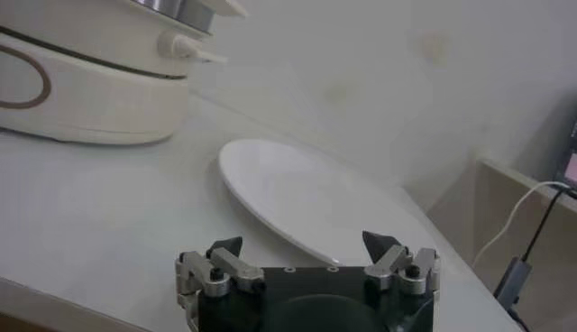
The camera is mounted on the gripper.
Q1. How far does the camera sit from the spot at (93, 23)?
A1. Somewhere near 25.1 cm.

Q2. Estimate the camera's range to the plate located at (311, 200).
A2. 41.6 cm from the camera.

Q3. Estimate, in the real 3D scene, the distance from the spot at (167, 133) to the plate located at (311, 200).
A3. Close to 21.2 cm.

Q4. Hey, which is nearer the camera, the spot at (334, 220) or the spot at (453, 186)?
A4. Going with the spot at (334, 220).

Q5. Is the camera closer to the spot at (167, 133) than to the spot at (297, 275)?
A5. No.

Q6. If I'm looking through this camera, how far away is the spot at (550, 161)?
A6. Its depth is about 74.6 cm.

